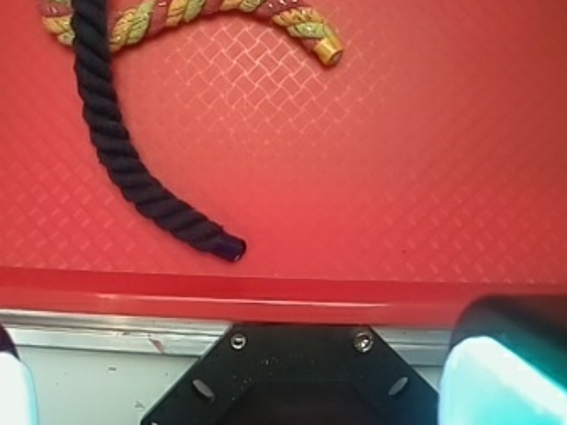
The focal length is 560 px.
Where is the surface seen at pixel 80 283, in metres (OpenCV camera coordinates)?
(-0.099, 0.035, 0.270)

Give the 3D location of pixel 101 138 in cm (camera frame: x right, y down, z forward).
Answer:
(-8.8, -3.5, 26.4)

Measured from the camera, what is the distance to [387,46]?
287 millimetres

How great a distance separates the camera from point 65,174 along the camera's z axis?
0.910 ft

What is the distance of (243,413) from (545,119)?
8.13 inches

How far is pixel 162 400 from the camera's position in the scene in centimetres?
26.6

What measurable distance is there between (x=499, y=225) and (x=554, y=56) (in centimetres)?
9.2

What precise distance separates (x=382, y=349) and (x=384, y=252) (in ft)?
0.15

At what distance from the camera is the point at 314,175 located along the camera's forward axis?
11.22 inches

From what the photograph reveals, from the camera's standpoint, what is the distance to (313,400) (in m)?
0.25

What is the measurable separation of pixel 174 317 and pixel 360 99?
0.466ft

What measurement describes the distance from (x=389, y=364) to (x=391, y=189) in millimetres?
83

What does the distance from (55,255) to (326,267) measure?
0.14 meters

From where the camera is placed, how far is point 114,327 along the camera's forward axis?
284mm

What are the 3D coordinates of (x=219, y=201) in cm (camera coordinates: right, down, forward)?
(-3.1, -0.5, 28.2)

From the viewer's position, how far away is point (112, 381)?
0.947 ft

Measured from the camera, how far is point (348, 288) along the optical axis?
28.3 cm

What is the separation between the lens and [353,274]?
11.33 inches
